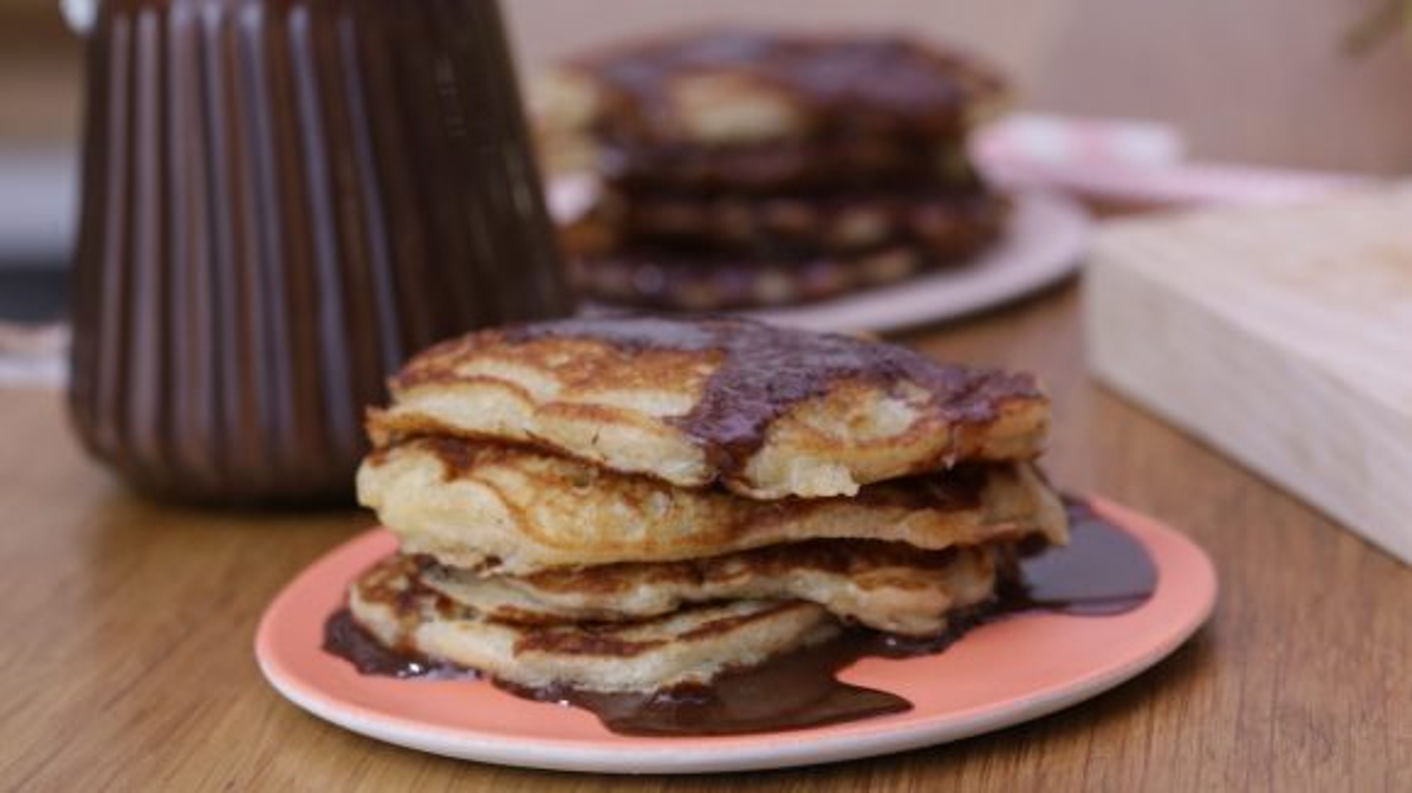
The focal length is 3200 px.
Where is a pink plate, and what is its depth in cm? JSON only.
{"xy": [578, 735], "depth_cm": 59.1}
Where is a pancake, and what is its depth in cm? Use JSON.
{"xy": [665, 516], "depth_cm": 60.5}
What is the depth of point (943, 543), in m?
0.622
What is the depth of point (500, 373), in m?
0.648
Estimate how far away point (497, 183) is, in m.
0.814
